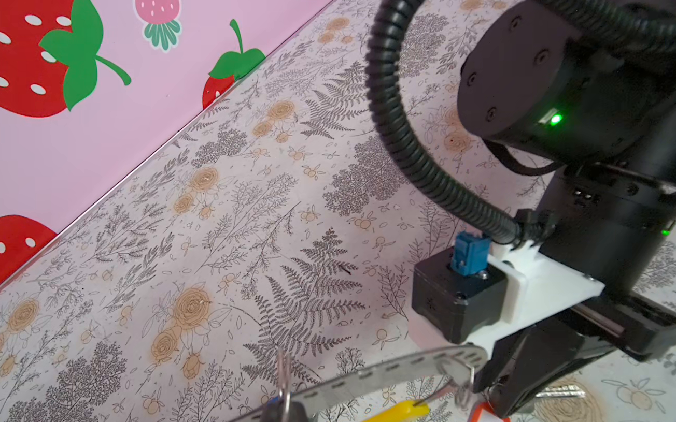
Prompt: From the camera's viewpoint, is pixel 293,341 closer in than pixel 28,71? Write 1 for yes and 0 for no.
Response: 1

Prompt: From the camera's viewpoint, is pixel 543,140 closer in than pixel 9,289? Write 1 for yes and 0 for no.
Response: 1

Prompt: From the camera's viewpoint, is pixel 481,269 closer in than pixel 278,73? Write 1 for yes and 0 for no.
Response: 1

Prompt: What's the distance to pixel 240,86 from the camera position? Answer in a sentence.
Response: From where the picture was taken, pixel 240,86 is about 55.5 centimeters away.

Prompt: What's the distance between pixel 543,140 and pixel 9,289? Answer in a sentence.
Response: Between pixel 543,140 and pixel 9,289, the distance is 55.8 centimeters.

